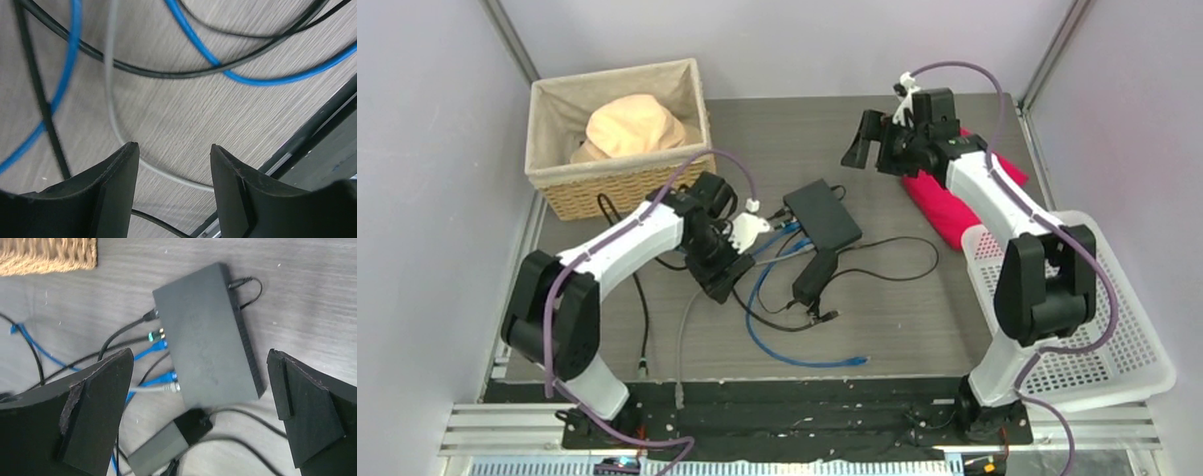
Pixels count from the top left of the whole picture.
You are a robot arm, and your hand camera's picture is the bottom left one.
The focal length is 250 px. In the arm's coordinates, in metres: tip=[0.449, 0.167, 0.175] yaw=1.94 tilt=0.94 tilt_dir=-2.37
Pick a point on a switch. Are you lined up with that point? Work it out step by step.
Switch: at (204, 332)
Spot straight below the gripper: (266, 337)
Gap right in the picture: about -0.067 m
Gap up in the picture: about 0.004 m
Picture right, in the arm's axes = (cos(yaw), sin(yaw)) = (cos(1.94), sin(1.94)) = (-0.361, 0.933)
Picture up, in the arm's axes = (-sin(yaw), cos(yaw)) = (-0.933, -0.361)
Move = gap right * picture right + gap up * picture up = -0.067 * (-0.361, 0.933) + 0.004 * (-0.933, -0.361) = (0.020, -0.064) m
New position = tip + move = (0.449, 0.167) + (0.020, -0.064) = (0.469, 0.103) m
Distance to move = sqrt(0.020^2 + (-0.064)^2) = 0.067 m
Lined up (within 0.02 m)? 0.067 >= 0.02, so no
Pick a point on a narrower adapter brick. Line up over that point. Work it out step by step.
Narrower adapter brick: at (162, 444)
Spot straight below the gripper: (266, 337)
Gap right in the picture: about -0.108 m
Gap up in the picture: about -0.129 m
Picture right, in the arm's axes = (cos(yaw), sin(yaw)) = (cos(1.94), sin(1.94)) = (-0.361, 0.933)
Picture up, in the arm's axes = (-sin(yaw), cos(yaw)) = (-0.933, -0.361)
Move = gap right * picture right + gap up * picture up = -0.108 * (-0.361, 0.933) + (-0.129) * (-0.933, -0.361) = (0.159, -0.054) m
New position = tip + move = (0.449, 0.167) + (0.159, -0.054) = (0.608, 0.113) m
Distance to move = sqrt(0.159^2 + (-0.054)^2) = 0.168 m
Already lined up (within 0.02 m)? 0.168 >= 0.02, so no
